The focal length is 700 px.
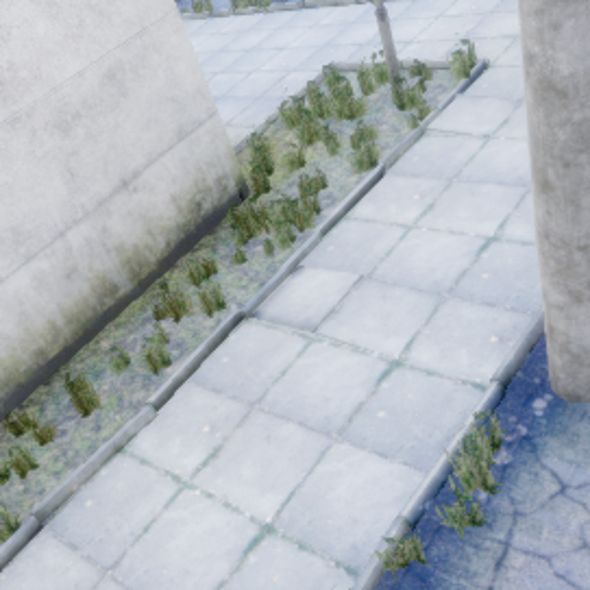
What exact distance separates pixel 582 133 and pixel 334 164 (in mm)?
6013

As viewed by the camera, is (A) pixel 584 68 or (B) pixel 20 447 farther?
(B) pixel 20 447

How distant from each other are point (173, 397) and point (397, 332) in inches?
94.3

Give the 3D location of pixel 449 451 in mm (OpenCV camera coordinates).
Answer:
(1209, 1249, 5394)

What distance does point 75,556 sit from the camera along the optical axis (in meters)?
5.88

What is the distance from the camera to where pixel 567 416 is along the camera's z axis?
217 inches

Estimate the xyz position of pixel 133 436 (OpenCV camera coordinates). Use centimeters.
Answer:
(-161, 144, 684)

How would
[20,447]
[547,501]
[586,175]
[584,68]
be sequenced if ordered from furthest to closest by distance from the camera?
[20,447] → [547,501] → [586,175] → [584,68]

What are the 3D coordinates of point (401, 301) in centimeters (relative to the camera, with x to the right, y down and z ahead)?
(109, 10, 720)

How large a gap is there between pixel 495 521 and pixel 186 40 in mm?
6700

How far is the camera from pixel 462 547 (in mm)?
4882

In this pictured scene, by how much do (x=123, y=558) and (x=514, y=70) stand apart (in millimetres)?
8699

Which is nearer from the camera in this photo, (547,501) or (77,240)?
(547,501)

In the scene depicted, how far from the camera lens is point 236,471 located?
20.0 feet

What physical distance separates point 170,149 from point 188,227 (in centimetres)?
104

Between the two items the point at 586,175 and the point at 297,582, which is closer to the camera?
the point at 586,175

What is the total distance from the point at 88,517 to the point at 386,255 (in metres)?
4.20

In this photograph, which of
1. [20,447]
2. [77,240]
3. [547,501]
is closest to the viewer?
[547,501]

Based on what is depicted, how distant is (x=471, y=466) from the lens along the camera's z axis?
5093 mm

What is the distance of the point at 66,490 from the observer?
21.1 feet

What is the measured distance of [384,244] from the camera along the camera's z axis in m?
8.13

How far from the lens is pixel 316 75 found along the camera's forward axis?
12.5 meters

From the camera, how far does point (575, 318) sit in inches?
199
